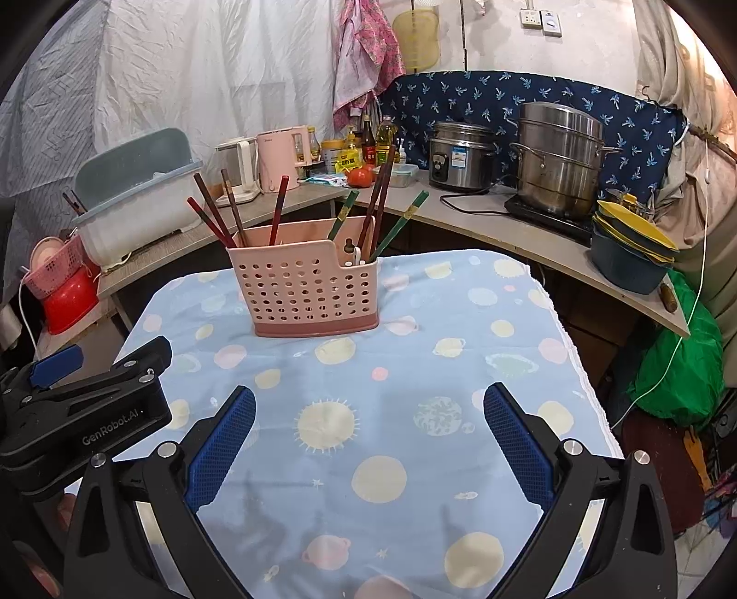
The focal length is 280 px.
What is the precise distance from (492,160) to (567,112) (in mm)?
418

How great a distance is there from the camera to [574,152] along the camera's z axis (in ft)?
1.712

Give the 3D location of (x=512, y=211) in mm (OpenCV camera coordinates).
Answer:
(418, -289, 731)

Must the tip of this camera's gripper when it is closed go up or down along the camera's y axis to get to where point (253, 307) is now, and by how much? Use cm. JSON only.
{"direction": "up", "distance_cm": 4.0}

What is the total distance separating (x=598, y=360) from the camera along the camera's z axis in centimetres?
64.5

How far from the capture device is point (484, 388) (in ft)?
1.003

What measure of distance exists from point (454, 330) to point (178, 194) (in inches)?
29.03

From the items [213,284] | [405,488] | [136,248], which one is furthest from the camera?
[136,248]

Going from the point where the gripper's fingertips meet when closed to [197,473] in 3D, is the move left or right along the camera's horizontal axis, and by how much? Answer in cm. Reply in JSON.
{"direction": "left", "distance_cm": 4.9}

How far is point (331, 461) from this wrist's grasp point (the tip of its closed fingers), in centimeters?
17.3

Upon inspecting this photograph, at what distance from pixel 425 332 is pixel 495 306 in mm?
126

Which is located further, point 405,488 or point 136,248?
point 136,248

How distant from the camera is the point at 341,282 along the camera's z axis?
355 mm

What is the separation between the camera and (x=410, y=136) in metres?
1.267

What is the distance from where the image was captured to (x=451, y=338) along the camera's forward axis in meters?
0.373

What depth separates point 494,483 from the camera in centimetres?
21.4

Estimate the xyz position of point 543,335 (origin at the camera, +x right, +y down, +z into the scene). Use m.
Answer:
(0.252, 0.038, 0.362)

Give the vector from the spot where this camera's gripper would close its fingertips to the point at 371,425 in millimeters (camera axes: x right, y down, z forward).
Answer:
(0, 86, 156)

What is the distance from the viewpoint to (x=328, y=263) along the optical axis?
33.3 centimetres

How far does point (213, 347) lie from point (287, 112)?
1.074 meters

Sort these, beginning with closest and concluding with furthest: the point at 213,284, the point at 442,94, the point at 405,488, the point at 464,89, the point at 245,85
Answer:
the point at 405,488
the point at 213,284
the point at 245,85
the point at 464,89
the point at 442,94

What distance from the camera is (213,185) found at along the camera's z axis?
88.8 centimetres

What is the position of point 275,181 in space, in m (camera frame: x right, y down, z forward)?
(-0.338, -0.456, 0.902)

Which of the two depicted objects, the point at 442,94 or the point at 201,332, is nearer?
the point at 201,332

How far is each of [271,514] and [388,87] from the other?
5.396ft

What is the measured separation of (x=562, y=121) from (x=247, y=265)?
2.595ft

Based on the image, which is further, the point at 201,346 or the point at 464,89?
the point at 464,89
